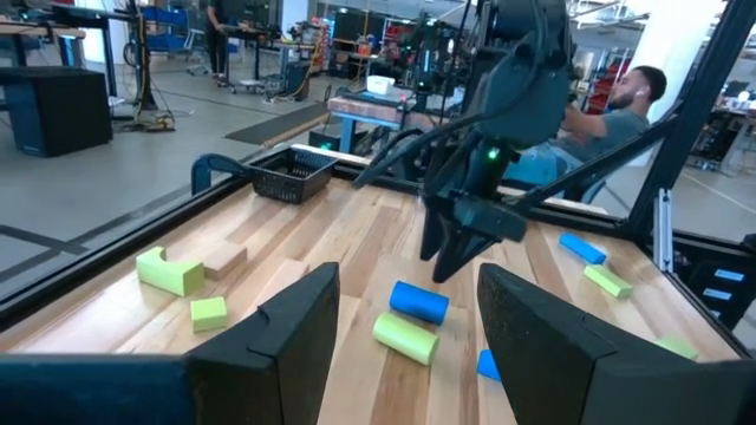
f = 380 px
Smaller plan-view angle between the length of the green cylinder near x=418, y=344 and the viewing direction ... 61°
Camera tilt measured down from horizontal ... 23°
